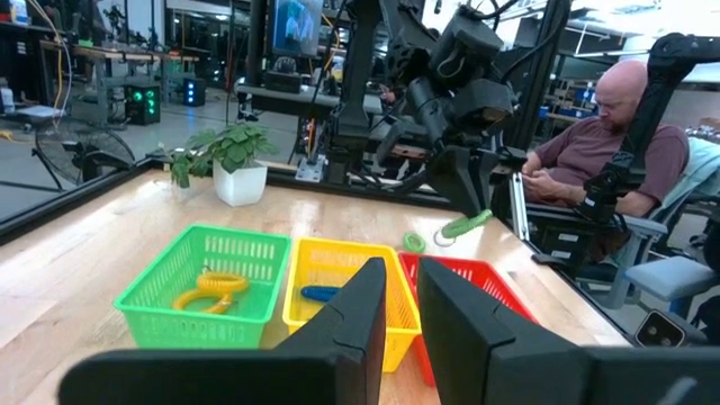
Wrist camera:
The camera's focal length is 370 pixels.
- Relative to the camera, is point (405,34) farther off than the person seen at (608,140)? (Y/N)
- N
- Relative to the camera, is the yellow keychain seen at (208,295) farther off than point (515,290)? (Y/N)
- N
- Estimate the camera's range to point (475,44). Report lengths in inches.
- Depth: 15.3 in.
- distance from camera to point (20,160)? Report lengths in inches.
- 108.4 in from the camera.
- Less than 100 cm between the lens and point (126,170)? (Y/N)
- Y
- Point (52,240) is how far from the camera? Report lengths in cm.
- Its depth is about 42.4 cm.
